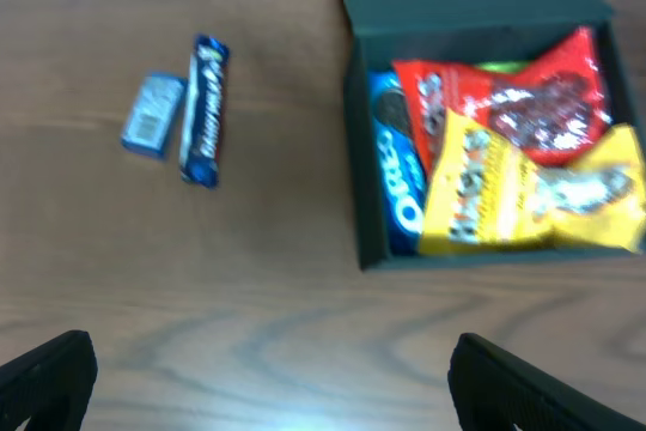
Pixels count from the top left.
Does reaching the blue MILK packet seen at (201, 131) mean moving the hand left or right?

Left

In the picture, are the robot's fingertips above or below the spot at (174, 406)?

Above

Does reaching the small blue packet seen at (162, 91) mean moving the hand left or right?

Left

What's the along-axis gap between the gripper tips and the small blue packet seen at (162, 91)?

31 cm

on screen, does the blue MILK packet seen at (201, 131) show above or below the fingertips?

Above

